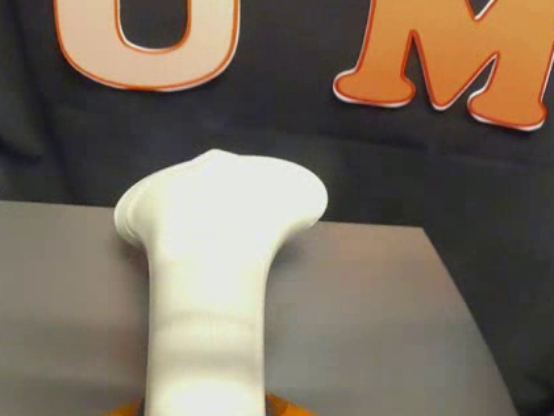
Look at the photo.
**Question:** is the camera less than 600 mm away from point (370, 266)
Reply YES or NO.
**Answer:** YES.

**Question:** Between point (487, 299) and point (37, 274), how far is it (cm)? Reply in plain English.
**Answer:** Straight-line distance, point (37, 274) to point (487, 299): 78.6 cm.

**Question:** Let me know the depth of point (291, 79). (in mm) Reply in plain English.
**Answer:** Along the camera's viewing axis, point (291, 79) is 580 mm out.

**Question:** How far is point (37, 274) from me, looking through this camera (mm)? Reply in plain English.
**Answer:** Seen from the camera, point (37, 274) lies at a depth of 210 mm.

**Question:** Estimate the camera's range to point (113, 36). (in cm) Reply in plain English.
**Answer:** Relative to the camera, point (113, 36) sits at a depth of 53.3 cm.

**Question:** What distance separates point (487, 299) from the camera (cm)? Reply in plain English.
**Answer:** Seen from the camera, point (487, 299) lies at a depth of 75.2 cm.

